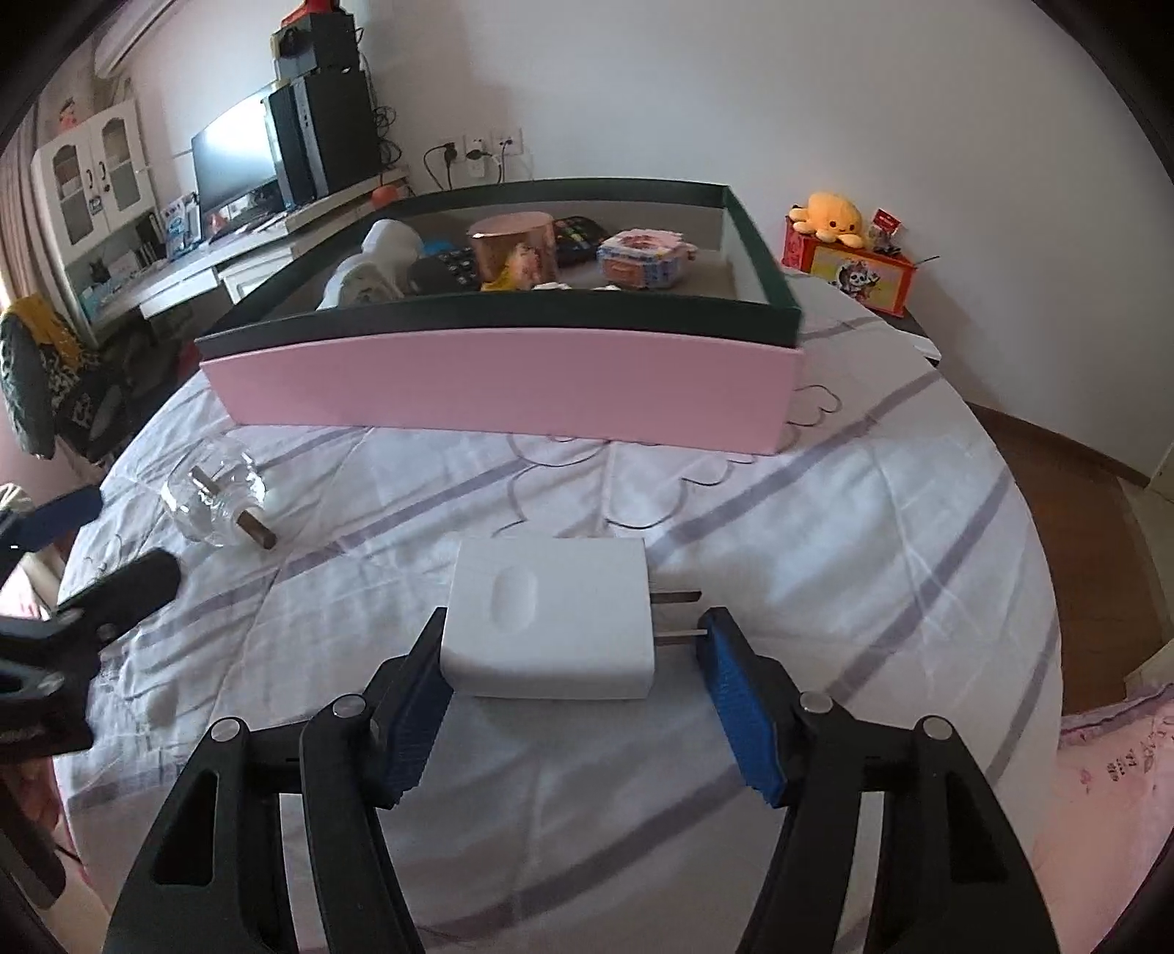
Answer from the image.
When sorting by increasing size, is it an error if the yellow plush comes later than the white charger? No
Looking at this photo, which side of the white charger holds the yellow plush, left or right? Right
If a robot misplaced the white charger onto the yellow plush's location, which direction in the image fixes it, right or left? Left
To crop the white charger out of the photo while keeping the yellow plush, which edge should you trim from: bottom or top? Bottom
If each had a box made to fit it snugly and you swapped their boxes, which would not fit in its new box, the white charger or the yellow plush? The yellow plush
